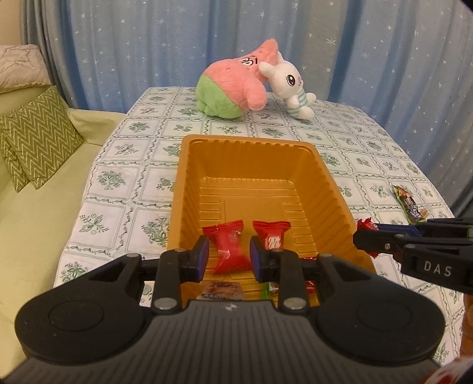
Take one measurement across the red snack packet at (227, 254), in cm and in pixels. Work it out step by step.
Actual span ≈ 6.0 cm
Edge pixels: (222, 223), (231, 273)
Span in the image = √((231 − 222)² + (273 − 223)²) = 51 px
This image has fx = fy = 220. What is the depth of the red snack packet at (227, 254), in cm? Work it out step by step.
Depth = focal length × actual span / span in the image = 220 × 6.0 / 51 = 25.9 cm
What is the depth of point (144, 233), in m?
0.273
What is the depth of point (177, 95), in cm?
60.4
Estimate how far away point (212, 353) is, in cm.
4.2
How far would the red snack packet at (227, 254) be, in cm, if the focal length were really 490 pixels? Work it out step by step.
Depth = focal length × actual span / span in the image = 490 × 6.0 / 51 = 57.6 cm
